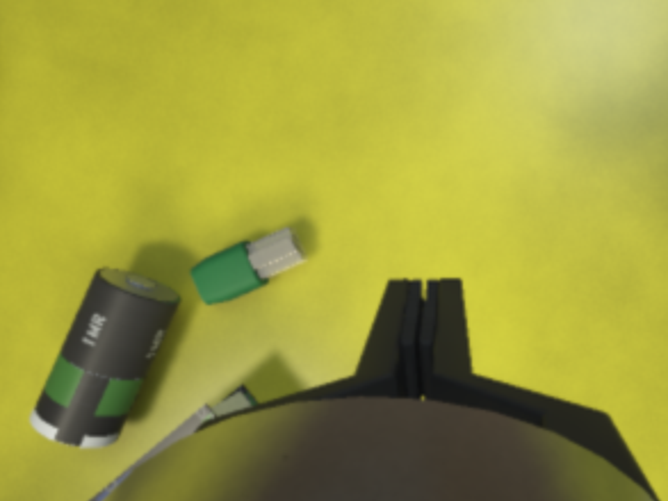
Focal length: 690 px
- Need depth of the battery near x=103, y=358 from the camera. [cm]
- 22.5 cm.
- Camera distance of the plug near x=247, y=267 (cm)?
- 22.8 cm, roughly.
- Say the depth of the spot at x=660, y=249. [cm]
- Roughly 20.5 cm.
